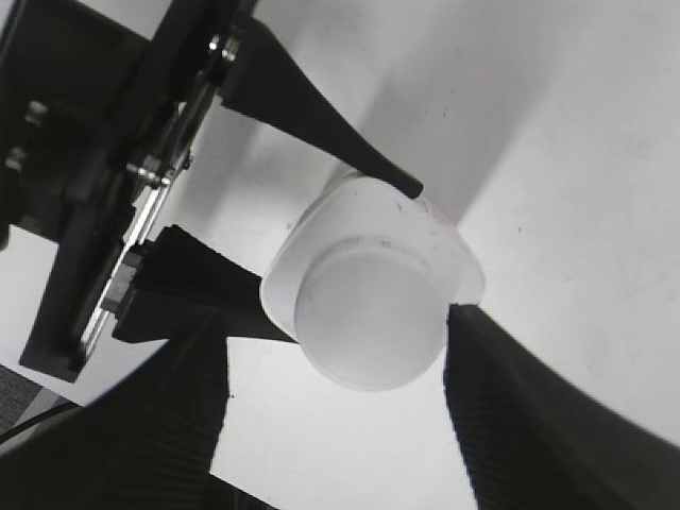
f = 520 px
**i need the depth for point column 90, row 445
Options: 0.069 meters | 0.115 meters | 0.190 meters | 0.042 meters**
0.069 meters

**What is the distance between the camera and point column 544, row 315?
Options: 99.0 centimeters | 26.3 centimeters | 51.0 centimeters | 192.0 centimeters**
26.3 centimeters

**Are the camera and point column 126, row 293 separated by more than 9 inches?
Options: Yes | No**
No

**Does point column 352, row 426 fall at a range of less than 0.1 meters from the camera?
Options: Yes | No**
No

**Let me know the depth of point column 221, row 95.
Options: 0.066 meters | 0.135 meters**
0.135 meters

